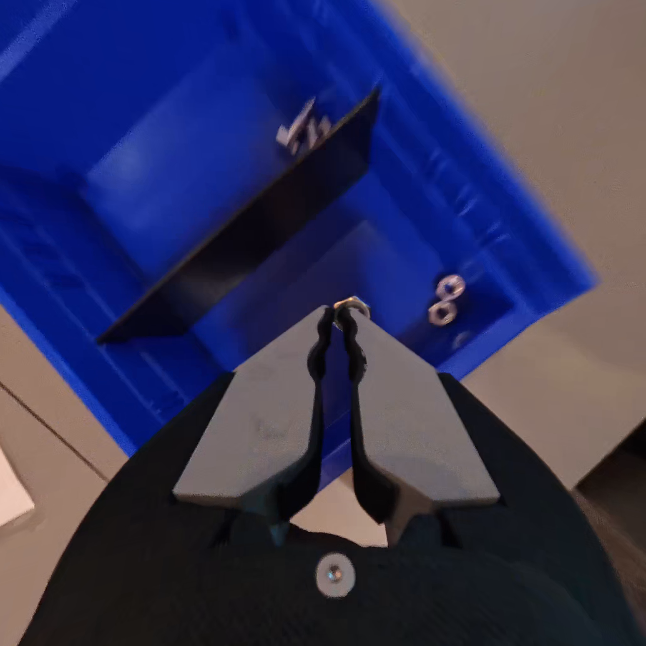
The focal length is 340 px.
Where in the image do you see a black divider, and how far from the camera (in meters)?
(250, 227), 0.200 meters

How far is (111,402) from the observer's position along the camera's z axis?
0.17m

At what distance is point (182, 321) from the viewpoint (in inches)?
9.52

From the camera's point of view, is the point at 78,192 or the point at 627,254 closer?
the point at 627,254

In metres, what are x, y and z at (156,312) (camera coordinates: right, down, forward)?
(-0.099, -0.005, 0.206)

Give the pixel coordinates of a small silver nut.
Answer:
(353,305)

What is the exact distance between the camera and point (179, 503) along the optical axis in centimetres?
6.3

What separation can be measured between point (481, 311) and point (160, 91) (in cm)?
27.4

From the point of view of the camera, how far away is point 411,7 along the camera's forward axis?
0.803 ft

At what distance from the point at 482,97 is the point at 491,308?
0.15 meters

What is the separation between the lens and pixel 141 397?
18.8 centimetres

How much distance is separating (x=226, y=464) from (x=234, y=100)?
27.0cm

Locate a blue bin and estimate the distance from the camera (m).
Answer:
(68,49), 0.203 m

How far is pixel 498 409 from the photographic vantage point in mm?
242

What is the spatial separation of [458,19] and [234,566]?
330 millimetres

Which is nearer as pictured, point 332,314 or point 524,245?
point 332,314

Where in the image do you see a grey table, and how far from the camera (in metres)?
(566, 71), 0.235 metres

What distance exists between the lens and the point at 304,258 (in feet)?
0.83

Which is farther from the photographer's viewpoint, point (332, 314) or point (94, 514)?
point (332, 314)

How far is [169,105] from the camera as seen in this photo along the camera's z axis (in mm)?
262

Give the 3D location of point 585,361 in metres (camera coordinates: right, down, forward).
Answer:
(0.192, 0.029, 0.235)
